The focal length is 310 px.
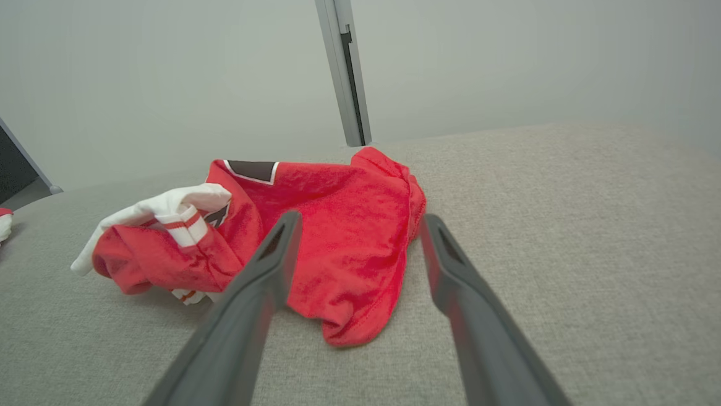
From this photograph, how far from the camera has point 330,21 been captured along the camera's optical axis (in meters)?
0.603

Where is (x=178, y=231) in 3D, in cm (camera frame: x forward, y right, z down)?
(16.4, -9.9, 1.6)

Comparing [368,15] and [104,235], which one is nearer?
[104,235]

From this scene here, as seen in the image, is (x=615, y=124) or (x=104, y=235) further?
(x=615, y=124)

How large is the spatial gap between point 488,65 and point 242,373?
2.296 feet

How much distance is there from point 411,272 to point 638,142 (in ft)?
1.051

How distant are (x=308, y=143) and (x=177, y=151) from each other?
370 mm

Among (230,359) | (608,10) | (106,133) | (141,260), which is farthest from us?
(106,133)

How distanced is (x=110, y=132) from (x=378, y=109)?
28.41 inches

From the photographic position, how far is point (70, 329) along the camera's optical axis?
0.765 feet

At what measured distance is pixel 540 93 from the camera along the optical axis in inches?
24.85

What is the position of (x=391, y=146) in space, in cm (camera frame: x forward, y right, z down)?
(43.0, 4.3, -8.1)

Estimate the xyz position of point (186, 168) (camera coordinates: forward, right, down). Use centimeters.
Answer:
(83.8, -48.3, -9.7)

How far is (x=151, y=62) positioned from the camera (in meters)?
0.682

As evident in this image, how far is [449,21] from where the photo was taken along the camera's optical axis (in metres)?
0.577

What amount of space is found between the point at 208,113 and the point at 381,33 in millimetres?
453

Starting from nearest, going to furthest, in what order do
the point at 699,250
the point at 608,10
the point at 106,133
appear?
the point at 699,250 < the point at 608,10 < the point at 106,133

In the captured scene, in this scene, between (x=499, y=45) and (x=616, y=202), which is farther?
(x=499, y=45)

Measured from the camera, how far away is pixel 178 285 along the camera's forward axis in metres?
0.171

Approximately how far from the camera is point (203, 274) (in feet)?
0.546

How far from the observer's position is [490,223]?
24.8 cm

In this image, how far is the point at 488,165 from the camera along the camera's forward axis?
328 mm

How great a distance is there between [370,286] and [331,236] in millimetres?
51
